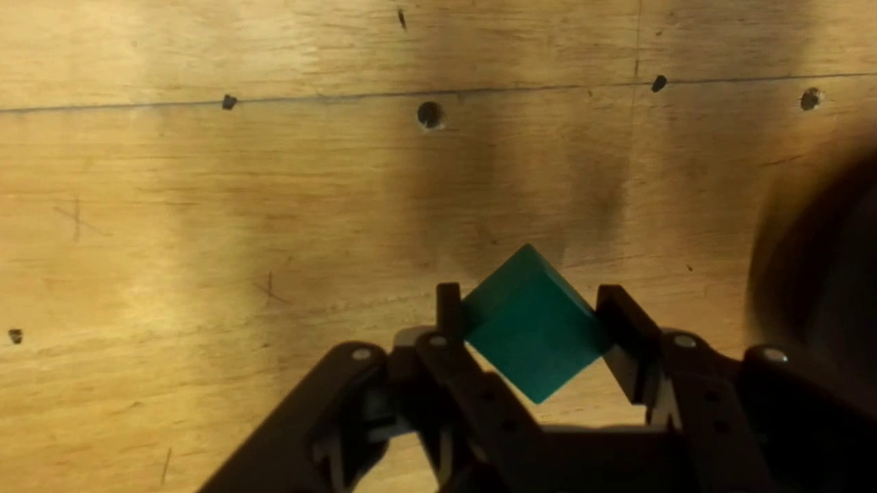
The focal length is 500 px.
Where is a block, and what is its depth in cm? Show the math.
Location: (537, 336)
Edge pixels: (486, 279), (576, 374)
Size in the image = sqrt((576 - 486)**2 + (374 - 279)**2) = 131 px
Physical size ~ 3.9 cm
Depth = focal length * physical size / size in the image = 500 * 3.9 / 131 = 14.9 cm
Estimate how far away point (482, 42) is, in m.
0.17
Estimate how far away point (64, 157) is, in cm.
16.2
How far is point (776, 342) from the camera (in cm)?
23.6
